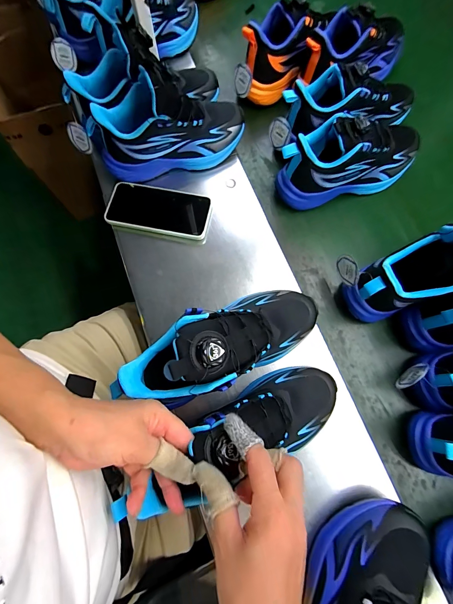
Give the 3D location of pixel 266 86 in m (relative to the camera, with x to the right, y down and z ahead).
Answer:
(0.073, -0.389, 0.523)

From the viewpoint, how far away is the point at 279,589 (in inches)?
7.57

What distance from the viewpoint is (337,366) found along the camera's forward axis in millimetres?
429

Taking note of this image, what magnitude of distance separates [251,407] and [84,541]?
176 mm

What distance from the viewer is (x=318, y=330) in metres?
0.43

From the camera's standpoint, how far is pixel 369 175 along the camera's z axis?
0.46 m

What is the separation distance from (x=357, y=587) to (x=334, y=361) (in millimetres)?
242

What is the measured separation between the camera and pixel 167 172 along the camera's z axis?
1.590 ft

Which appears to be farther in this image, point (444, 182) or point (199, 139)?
point (444, 182)

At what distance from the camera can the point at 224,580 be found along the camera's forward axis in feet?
0.63

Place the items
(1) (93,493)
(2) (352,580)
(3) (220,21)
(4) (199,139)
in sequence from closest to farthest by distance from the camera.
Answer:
(1) (93,493)
(2) (352,580)
(4) (199,139)
(3) (220,21)

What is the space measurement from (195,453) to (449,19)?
3.795 feet

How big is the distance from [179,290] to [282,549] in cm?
32.1

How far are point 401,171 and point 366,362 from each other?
1.086 ft

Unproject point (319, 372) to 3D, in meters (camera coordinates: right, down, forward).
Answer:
(0.116, 0.088, 0.361)

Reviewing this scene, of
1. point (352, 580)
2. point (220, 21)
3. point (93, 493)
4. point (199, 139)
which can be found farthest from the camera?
point (220, 21)

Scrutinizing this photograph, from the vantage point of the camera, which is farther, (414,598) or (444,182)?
(444,182)

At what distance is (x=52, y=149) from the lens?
2.903ft

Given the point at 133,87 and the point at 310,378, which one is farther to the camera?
the point at 133,87

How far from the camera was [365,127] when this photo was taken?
1.307ft

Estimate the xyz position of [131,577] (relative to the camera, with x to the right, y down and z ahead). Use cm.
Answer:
(-10.5, 30.7, 32.2)

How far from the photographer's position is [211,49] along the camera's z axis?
613 mm

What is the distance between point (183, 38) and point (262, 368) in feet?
2.03
